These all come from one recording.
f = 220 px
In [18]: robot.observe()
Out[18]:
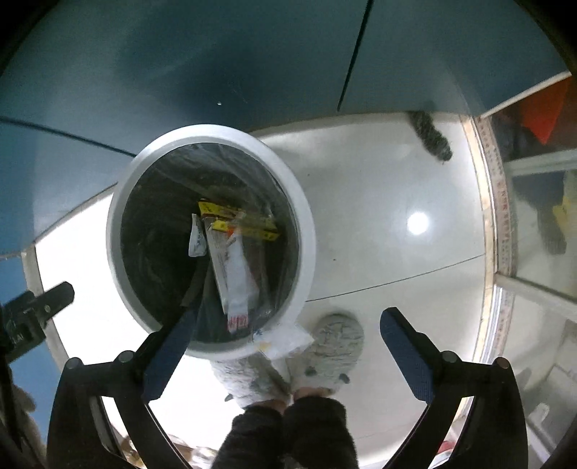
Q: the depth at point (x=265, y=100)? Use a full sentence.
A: In camera coordinates, point (x=265, y=100) has a depth of 9.9 in.
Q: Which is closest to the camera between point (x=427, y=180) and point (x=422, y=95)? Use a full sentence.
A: Between point (x=427, y=180) and point (x=422, y=95), the one that comes first in depth is point (x=422, y=95).
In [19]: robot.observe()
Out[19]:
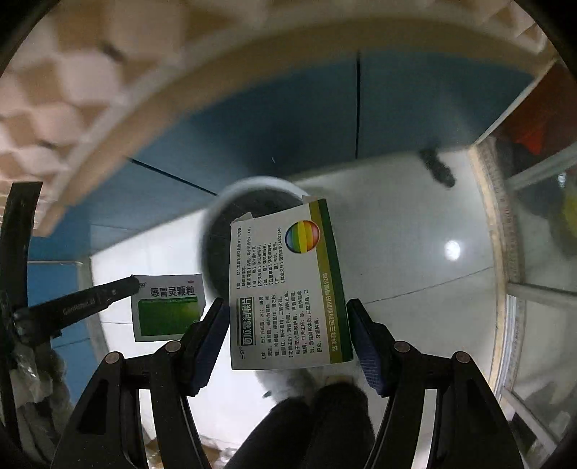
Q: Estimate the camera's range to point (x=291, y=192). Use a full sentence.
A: The camera sees point (x=291, y=192) at a depth of 13.1 in.
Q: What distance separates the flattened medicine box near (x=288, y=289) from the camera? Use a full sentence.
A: The flattened medicine box near (x=288, y=289) appears at a camera distance of 4.7 in.
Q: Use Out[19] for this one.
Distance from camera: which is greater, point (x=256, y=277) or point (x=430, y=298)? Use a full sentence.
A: Between point (x=256, y=277) and point (x=430, y=298), the greater distance from the camera belongs to point (x=430, y=298).
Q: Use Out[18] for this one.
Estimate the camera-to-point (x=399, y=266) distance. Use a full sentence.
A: From the lens, point (x=399, y=266) is about 16.0 in away.
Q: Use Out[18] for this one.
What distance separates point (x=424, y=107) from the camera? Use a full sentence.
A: Point (x=424, y=107) has a depth from the camera of 12.0 in.
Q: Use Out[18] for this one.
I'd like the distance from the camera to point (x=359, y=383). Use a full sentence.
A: Point (x=359, y=383) has a depth from the camera of 16.7 in.
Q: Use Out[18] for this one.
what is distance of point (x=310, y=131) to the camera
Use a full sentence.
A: From where the picture was taken, point (x=310, y=131) is about 15.0 in away.
